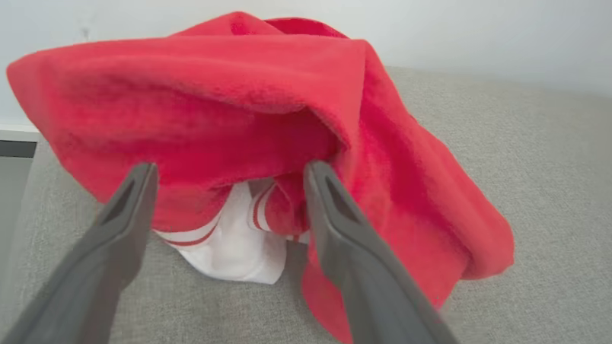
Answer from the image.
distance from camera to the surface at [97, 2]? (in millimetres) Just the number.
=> 398
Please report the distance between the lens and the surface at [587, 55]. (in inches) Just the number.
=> 24.7
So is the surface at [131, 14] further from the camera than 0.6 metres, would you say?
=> no
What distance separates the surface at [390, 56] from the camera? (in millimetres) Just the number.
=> 552
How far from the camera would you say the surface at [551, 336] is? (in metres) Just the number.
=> 0.214
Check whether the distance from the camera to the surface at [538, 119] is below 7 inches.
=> no
